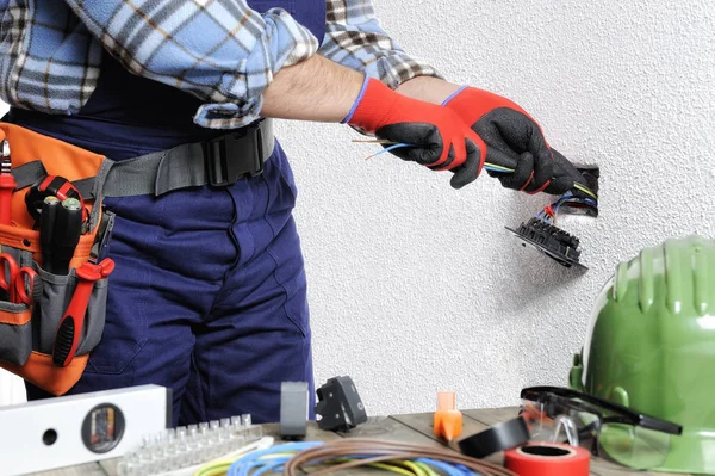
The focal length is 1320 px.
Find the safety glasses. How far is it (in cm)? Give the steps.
Pixel: (597, 425)
Opposite edges: (522, 402), (669, 447)
Apparent span = sqrt((669 - 522)^2 + (447 - 402)^2) = 154 px
Real span ≈ 15.8 cm
Distance from the camera = focal length * real span / apparent span = 1320 * 15.8 / 154 = 135.4 cm
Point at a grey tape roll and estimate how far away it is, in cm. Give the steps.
Pixel: (496, 439)
Opposite edges: (460, 450), (528, 428)
Apparent span = sqrt((528 - 460)^2 + (450 - 428)^2) = 71 px
Real span ≈ 6.9 cm
Distance from the camera = focal length * real span / apparent span = 1320 * 6.9 / 71 = 128.3 cm
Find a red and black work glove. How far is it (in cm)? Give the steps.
Pixel: (420, 131)
Opposite edges: (358, 98), (483, 166)
Apparent span = sqrt((483 - 358)^2 + (166 - 98)^2) = 142 px
Real span ≈ 17.3 cm
Distance from the camera = focal length * real span / apparent span = 1320 * 17.3 / 142 = 160.8 cm
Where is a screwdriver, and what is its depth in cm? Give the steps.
Pixel: (66, 234)
Opposite edges: (58, 273), (73, 198)
Apparent span = sqrt((73 - 58)^2 + (273 - 198)^2) = 76 px
Real span ≈ 8.8 cm
Distance from the camera = focal length * real span / apparent span = 1320 * 8.8 / 76 = 152.8 cm
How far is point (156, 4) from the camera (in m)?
1.422
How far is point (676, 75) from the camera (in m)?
1.635
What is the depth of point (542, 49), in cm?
182.1
